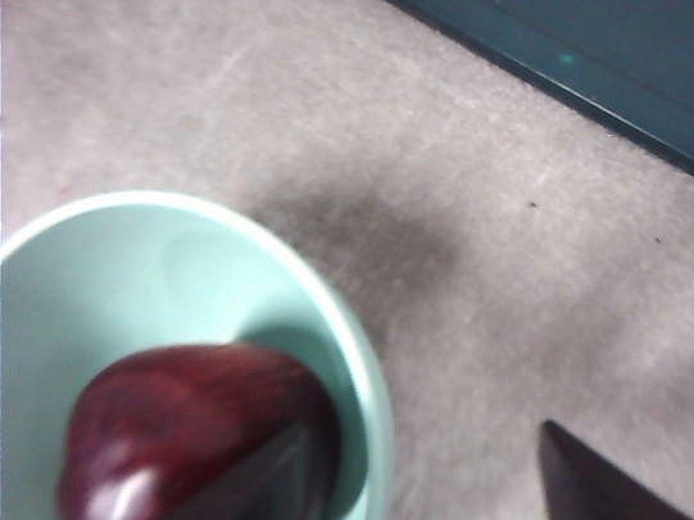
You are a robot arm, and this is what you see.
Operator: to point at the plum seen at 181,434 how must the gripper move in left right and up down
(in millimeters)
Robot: 49 mm left and 5 mm up.
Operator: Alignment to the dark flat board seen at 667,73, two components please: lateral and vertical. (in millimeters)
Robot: 64 mm right and 73 mm up.
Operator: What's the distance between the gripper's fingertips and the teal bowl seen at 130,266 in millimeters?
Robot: About 92 mm.
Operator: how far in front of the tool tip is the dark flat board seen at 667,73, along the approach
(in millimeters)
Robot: About 60 mm.
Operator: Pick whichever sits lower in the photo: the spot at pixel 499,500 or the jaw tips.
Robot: The spot at pixel 499,500.
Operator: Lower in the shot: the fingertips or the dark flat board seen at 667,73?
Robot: The fingertips.
